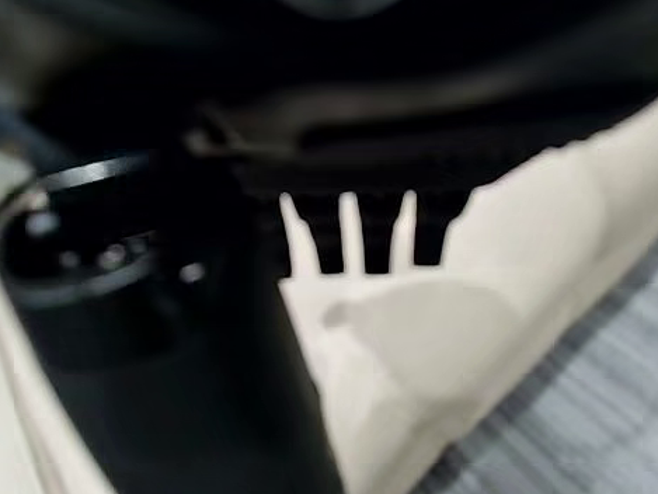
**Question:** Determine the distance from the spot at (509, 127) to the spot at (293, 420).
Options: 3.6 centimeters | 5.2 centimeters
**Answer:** 5.2 centimeters

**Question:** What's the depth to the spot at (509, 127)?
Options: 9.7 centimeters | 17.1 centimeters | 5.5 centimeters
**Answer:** 5.5 centimeters

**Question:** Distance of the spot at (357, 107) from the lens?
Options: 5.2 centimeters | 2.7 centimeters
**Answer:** 5.2 centimeters

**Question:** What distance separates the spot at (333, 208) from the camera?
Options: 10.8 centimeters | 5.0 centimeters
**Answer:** 10.8 centimeters

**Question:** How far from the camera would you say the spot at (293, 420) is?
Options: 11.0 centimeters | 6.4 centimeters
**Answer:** 6.4 centimeters

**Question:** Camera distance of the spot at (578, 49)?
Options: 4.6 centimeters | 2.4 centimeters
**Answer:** 4.6 centimeters

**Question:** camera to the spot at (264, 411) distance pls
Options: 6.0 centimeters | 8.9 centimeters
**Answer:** 6.0 centimeters

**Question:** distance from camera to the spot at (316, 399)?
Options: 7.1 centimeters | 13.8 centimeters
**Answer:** 7.1 centimeters

